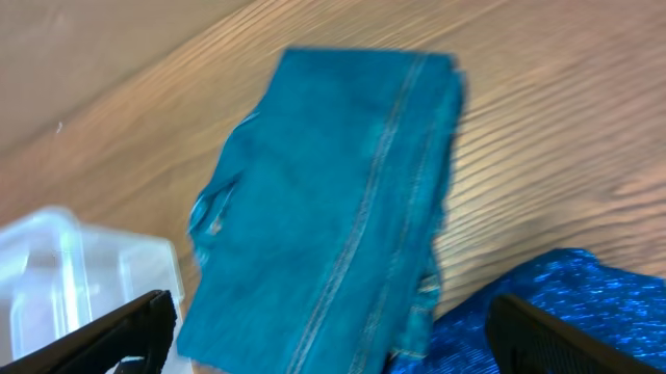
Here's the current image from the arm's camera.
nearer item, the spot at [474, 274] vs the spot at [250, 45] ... spot at [474, 274]
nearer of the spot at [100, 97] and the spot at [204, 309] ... spot at [204, 309]
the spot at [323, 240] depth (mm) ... 286
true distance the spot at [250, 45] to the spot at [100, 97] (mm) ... 233
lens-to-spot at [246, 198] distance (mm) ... 314
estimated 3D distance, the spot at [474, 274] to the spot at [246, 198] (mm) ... 217
